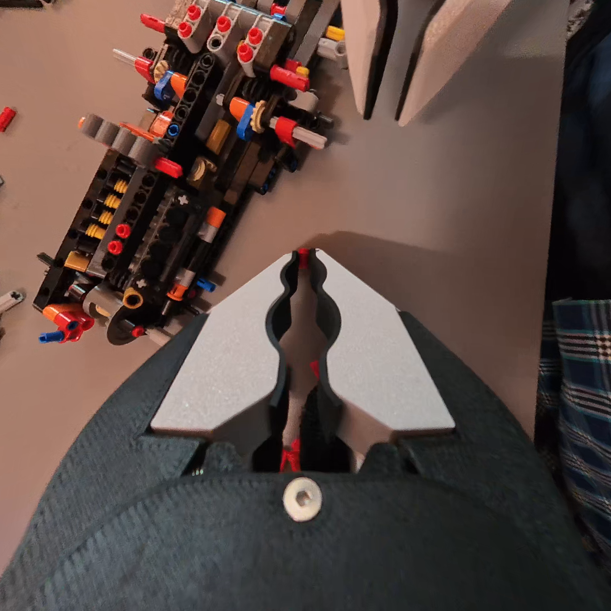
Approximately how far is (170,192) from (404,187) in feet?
0.359

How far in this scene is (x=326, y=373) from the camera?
7.7 centimetres

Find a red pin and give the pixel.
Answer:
(303, 258)

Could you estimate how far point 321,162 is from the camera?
0.151m

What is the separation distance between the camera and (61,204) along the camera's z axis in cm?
17.6

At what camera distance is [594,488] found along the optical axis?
135 millimetres

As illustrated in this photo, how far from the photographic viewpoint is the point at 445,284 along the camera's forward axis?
0.144m

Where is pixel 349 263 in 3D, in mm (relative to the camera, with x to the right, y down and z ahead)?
(22, -22, 151)

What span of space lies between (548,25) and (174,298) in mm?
214

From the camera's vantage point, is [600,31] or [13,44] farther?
[13,44]

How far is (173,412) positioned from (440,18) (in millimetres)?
117

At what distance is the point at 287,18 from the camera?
141 millimetres

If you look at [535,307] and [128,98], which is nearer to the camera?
[535,307]

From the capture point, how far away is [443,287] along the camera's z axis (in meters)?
0.144

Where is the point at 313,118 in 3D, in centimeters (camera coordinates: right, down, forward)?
(0.4, -8.4, 13.1)

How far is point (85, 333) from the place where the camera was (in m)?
0.176

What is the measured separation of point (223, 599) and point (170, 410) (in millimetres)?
36
